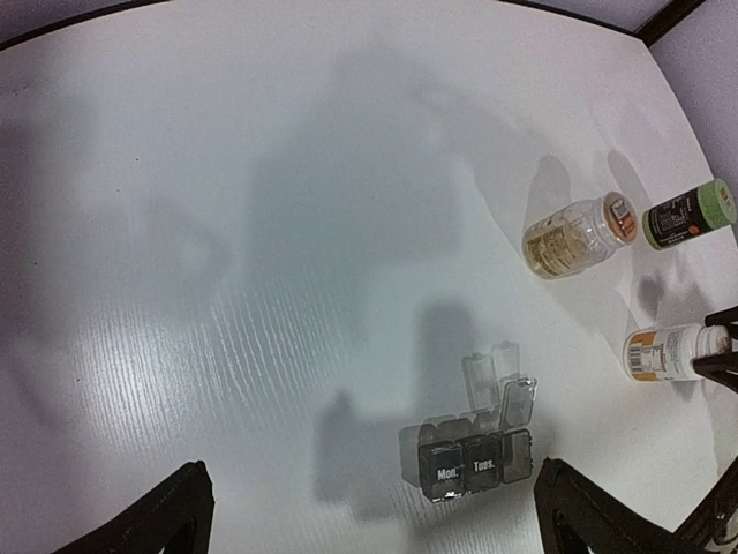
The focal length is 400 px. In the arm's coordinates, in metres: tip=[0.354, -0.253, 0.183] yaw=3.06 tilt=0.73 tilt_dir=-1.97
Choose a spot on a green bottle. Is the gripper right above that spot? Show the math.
Green bottle: at (700, 210)
Where the gripper would land: (301, 427)
Error right in the picture ≈ 0.367 m
Error up in the picture ≈ 0.161 m
Picture right, in the arm's axes = (cos(yaw), sin(yaw)) = (cos(3.06), sin(3.06)) = (-0.997, 0.082)
Picture up, in the arm's axes = (-sin(yaw), cos(yaw)) = (-0.082, -0.997)
Move = error right × picture right + error up × picture up = 0.367 × (-0.997, 0.082) + 0.161 × (-0.082, -0.997) = (-0.379, -0.130) m
Goal = tip + move = (0.354, -0.253) + (-0.379, -0.130) = (-0.025, -0.383) m
Distance to move = √((-0.379)² + (-0.130)²) = 0.401 m
Lined up (within 0.02 m)? 0.401 ≥ 0.02, so no
